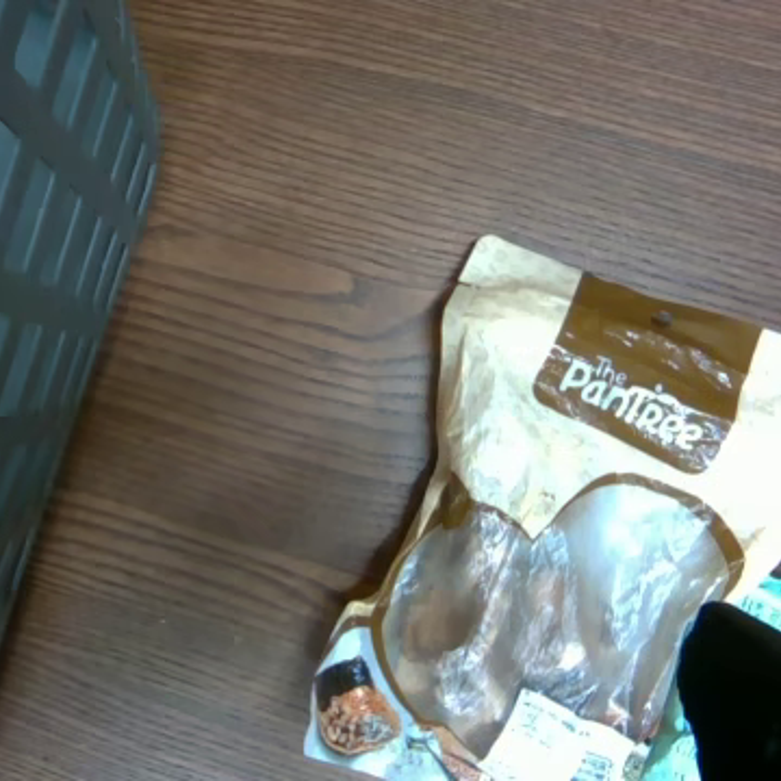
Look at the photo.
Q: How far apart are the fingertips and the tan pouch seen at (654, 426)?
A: It measures 22.6 centimetres.
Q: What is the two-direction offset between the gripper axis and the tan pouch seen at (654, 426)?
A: Move the gripper 13.5 centimetres to the right and 5.9 centimetres down.
